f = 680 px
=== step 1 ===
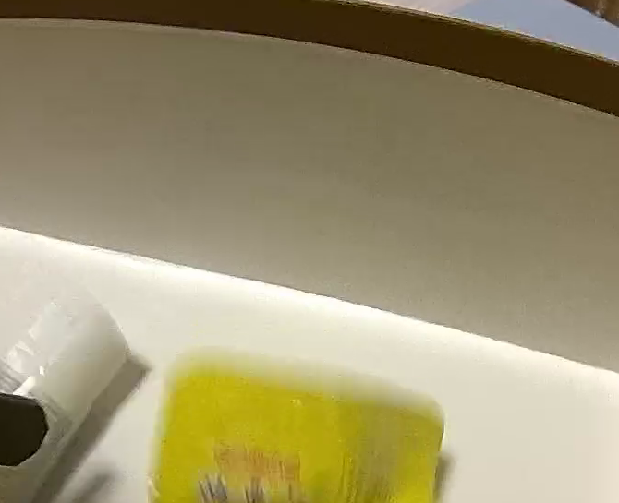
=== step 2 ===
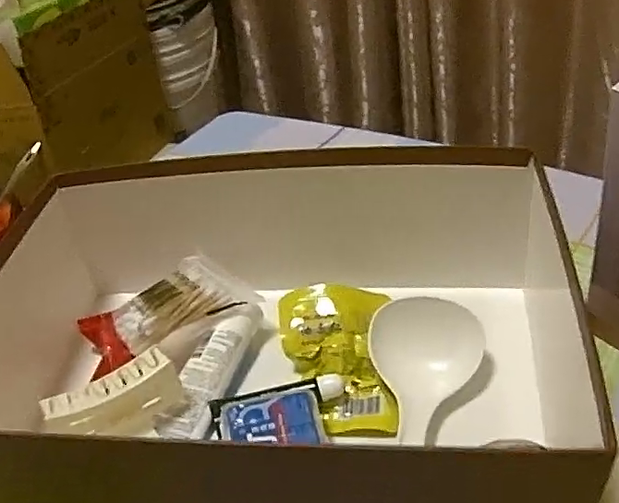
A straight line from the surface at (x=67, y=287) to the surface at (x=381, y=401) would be 25.2 cm long.
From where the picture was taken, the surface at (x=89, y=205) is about 50.0 cm away.
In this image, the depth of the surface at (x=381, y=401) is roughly 41.4 cm.
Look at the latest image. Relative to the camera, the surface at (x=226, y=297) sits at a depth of 46.7 cm.
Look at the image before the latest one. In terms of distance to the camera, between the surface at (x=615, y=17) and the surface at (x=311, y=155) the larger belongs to the surface at (x=615, y=17).
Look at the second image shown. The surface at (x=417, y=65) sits 155.5 cm from the camera.
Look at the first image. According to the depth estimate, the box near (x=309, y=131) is 18.0 cm from the camera.
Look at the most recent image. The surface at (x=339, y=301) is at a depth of 45.6 cm.
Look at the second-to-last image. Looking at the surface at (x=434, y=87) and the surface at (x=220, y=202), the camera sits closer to the surface at (x=434, y=87).
